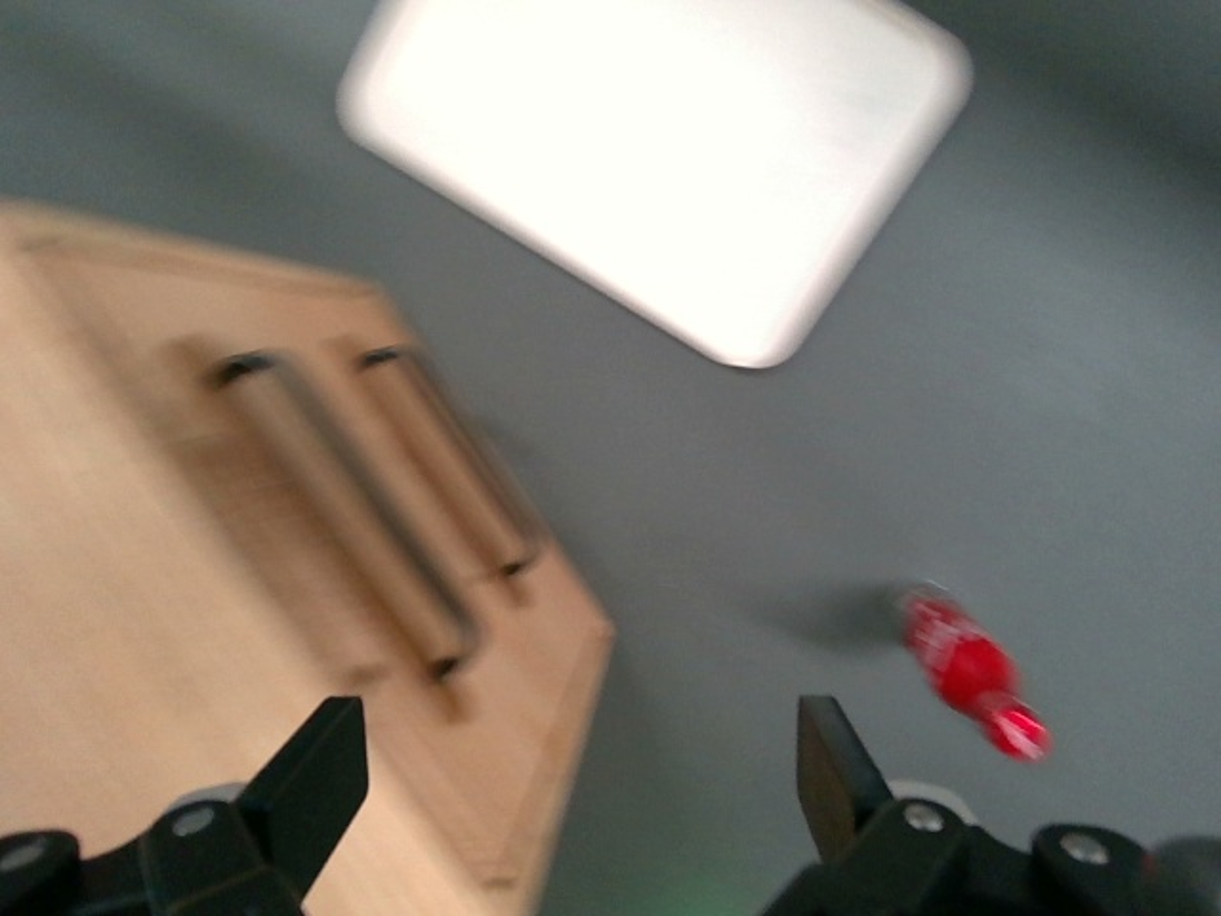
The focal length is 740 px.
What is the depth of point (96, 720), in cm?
26.5
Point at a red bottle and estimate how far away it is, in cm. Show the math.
Position in the image: (973, 672)
Opposite edges: (945, 701), (999, 647)
Size in the image = sqrt((999 - 945)^2 + (701 - 647)^2) = 76 px
True size: about 4.9 cm
Distance = focal length * true size / size in the image = 740 * 4.9 / 76 = 47.7 cm
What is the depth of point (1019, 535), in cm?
56.4
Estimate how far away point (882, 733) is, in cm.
60.2
